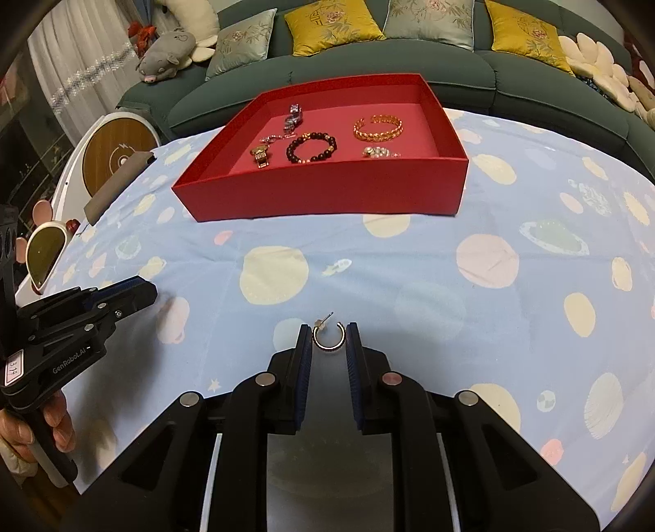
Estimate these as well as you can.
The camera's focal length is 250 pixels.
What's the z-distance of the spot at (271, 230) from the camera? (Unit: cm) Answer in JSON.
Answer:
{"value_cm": 19.9}
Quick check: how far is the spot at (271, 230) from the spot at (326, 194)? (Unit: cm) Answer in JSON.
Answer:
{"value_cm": 5.5}
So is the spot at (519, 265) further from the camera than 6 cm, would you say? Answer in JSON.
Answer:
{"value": true}
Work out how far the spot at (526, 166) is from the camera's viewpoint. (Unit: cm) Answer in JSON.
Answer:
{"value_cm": 18.5}
